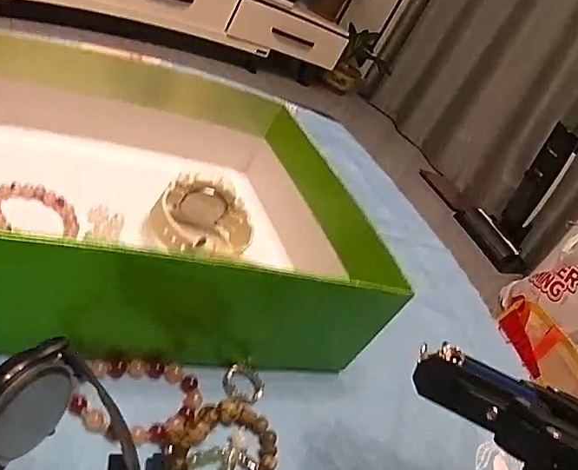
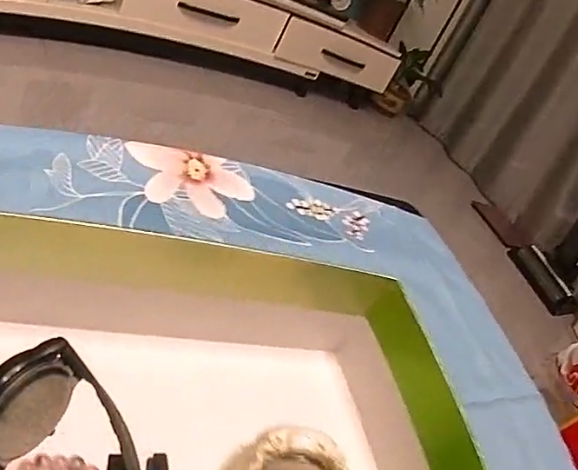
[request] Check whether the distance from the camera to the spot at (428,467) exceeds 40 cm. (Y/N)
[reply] N.
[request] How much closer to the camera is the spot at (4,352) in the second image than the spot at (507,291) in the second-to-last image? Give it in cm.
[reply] 113.7 cm.
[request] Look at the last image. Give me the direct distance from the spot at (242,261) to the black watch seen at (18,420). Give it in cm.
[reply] Around 16.4 cm.
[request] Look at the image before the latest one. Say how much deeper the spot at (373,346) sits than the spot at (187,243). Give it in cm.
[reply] Around 6.0 cm.
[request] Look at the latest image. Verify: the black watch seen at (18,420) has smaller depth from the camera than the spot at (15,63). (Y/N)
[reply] Y.
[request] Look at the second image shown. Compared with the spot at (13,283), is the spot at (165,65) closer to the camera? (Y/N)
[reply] N.
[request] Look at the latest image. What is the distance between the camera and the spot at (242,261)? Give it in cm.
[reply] Around 26.3 cm.
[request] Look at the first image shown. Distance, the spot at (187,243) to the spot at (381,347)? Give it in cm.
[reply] Around 15.9 cm.
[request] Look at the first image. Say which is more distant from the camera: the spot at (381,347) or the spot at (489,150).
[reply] The spot at (489,150).
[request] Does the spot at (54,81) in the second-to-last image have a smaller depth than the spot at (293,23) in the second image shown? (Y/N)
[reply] Y.
